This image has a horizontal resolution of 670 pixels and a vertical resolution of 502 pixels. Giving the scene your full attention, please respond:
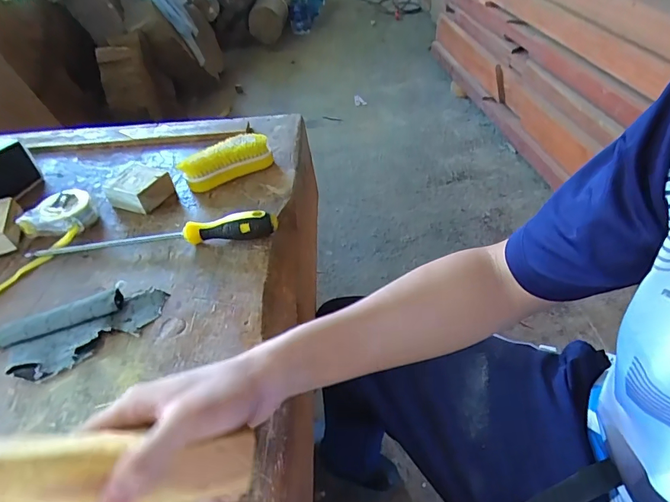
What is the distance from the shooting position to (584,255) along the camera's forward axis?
0.983ft

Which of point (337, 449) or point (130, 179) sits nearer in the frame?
point (130, 179)

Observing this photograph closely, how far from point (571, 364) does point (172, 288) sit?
44.9cm

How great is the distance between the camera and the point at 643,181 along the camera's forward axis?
0.251 m

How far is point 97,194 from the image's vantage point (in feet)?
2.023

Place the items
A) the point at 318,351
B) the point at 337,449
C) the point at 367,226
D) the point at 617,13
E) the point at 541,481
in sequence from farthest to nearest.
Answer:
the point at 367,226
the point at 617,13
the point at 337,449
the point at 541,481
the point at 318,351

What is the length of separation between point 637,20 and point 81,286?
4.697 ft

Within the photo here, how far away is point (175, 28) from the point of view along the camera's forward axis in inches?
83.01

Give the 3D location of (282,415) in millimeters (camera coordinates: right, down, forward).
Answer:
(-45, 144, 376)

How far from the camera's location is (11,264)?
518 millimetres

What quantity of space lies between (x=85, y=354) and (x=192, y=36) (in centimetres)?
225.4

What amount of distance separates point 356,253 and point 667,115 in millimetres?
1226

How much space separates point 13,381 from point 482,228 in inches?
52.91

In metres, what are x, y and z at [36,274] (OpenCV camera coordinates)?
(-0.330, 0.026, 0.504)

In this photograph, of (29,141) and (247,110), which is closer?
(29,141)

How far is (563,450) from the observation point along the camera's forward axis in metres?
0.394

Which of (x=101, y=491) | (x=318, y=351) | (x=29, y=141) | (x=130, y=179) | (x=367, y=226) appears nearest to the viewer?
(x=101, y=491)

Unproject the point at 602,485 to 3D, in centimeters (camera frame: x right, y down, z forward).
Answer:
(24.0, 21.1, 35.8)

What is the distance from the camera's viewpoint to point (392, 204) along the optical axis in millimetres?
1603

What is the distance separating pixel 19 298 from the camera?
48.1 centimetres

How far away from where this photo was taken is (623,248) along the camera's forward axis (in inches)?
10.77

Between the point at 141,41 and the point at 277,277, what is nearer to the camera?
the point at 277,277

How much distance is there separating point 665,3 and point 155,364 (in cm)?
146.2
